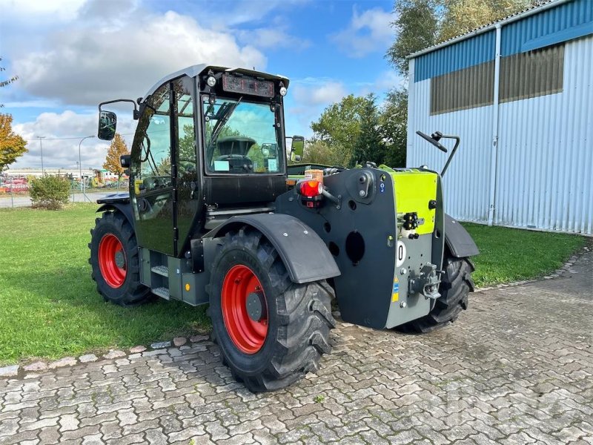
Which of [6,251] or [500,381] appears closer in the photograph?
[500,381]

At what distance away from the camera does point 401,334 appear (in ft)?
15.0

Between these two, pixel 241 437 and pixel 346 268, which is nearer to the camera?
pixel 241 437

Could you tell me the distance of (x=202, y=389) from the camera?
3.48 m

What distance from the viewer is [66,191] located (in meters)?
24.1

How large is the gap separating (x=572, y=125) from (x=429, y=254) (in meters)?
9.40

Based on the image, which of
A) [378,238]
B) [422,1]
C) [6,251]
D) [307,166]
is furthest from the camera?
[422,1]

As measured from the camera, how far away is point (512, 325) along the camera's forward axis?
4961 mm

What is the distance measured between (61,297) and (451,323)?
4754 millimetres

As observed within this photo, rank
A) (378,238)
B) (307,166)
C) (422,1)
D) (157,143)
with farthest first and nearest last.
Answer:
(422,1)
(307,166)
(157,143)
(378,238)

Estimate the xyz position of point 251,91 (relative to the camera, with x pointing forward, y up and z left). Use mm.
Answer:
(4293, 1203, 412)

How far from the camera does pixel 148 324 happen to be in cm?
479

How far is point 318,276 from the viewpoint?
3.18m

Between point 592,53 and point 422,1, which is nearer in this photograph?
point 592,53

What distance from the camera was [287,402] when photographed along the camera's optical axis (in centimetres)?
326

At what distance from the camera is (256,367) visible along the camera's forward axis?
331cm

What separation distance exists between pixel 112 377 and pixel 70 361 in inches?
22.6

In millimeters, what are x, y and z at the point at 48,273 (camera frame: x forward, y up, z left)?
(7535, -819, 4001)

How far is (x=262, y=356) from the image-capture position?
129 inches

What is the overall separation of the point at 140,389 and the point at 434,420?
2.10 metres

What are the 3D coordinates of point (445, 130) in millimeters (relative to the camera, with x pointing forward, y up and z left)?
(14812, 2927, -4714)

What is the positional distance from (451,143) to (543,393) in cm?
1272

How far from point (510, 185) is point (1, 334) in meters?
12.1
